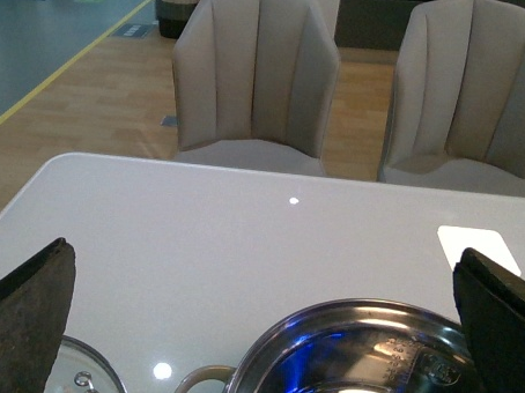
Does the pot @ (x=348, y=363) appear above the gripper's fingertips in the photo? No.
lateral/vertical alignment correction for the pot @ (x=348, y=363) The move is 0.096 meters to the right and 0.259 meters down.
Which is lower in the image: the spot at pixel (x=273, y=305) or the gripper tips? In the image, the spot at pixel (x=273, y=305) appears lower than the gripper tips.
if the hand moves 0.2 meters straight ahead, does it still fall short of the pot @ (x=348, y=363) No.
